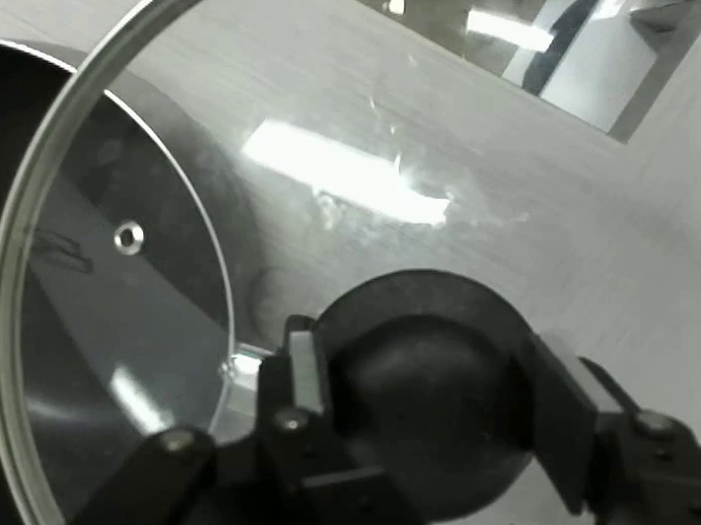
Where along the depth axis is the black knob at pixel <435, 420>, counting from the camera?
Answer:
155 millimetres
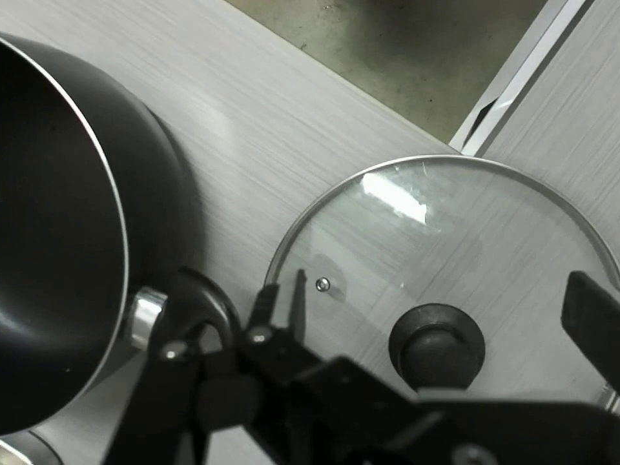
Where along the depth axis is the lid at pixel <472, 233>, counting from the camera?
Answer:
306 millimetres
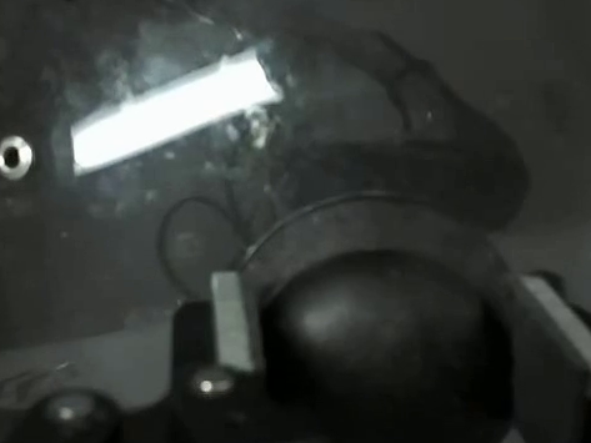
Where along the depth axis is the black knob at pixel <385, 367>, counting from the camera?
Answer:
149 millimetres
